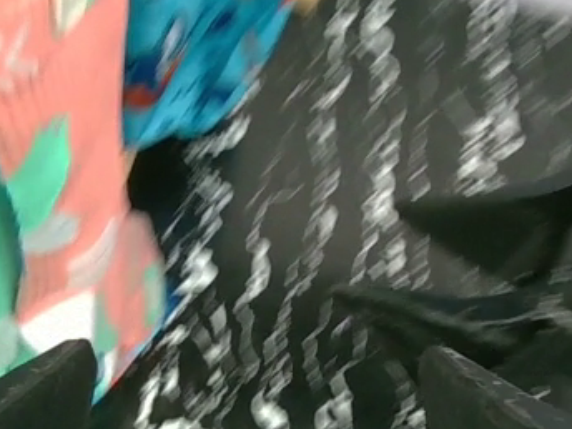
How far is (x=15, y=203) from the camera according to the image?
8.02 inches

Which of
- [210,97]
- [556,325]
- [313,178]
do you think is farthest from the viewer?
[313,178]

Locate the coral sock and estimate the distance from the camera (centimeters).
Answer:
(55, 137), 20.3 centimeters

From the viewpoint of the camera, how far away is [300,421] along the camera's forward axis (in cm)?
52.3

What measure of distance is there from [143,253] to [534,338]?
273 millimetres

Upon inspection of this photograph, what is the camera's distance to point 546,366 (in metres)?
0.252

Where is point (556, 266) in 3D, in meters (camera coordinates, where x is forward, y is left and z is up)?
(0.323, -0.134, -0.026)

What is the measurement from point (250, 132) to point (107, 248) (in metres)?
0.360

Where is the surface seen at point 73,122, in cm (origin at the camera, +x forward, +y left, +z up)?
(21.1, 6.9, 3.0)

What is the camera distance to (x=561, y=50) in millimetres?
771

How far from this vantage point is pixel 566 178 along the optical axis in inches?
12.29

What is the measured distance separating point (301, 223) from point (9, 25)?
1.483ft

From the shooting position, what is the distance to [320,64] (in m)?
0.694

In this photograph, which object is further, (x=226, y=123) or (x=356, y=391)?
(x=226, y=123)

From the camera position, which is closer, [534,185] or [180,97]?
[534,185]

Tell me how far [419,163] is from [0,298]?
0.478 metres

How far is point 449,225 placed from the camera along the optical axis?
0.351 metres

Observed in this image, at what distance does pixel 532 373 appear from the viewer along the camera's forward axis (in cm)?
25.4
